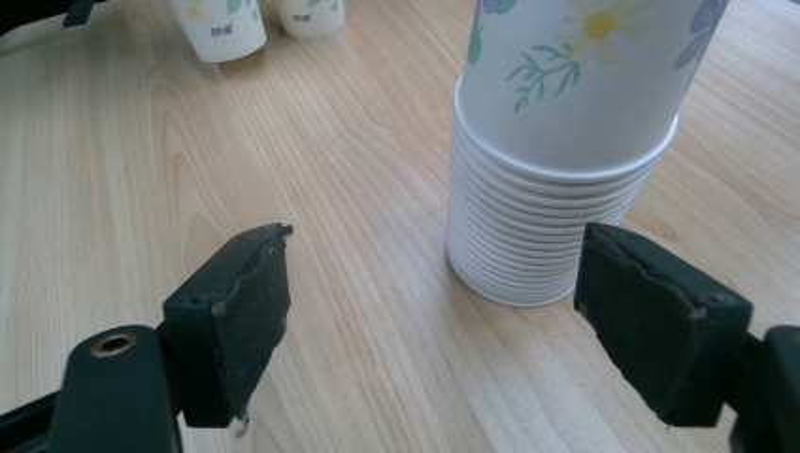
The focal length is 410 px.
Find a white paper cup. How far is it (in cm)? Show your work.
Position in the image: (221, 23)
Edges: (183, 31), (263, 31)
Size in pixels = 263 - 183 = 80 px
True size: about 5.4 cm
Distance from the camera = focal length * true size / size in pixels = 410 * 5.4 / 80 = 27.7 cm
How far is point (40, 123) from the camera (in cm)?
30.3
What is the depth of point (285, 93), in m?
0.303
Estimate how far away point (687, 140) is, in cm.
25.0
